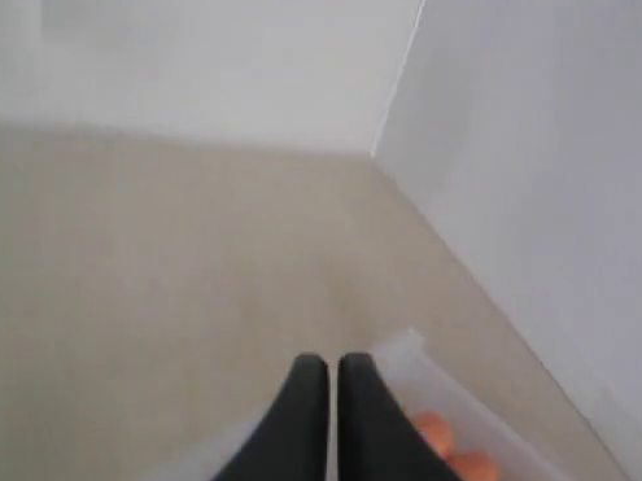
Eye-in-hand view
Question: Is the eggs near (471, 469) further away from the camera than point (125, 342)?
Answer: no

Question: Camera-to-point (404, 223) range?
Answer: That's 89.3 cm.

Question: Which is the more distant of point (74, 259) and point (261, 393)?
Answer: Point (74, 259) is the more distant one.

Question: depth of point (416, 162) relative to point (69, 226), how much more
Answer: Just about 24.0 cm.

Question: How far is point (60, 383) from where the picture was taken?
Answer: I'd estimate 50.0 cm.

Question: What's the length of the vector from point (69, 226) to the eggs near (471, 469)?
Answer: About 46.4 cm, straight-line.

